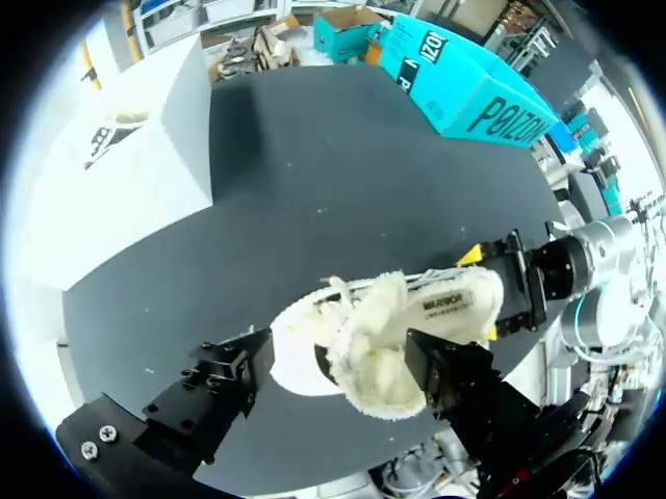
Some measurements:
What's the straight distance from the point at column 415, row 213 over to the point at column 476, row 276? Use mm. 110mm
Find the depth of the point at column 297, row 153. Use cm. 25.9cm
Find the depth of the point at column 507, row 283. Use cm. 27.5cm
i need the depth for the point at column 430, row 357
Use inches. 3.0in
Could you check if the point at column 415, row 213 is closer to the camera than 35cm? yep
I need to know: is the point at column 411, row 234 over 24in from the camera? nope
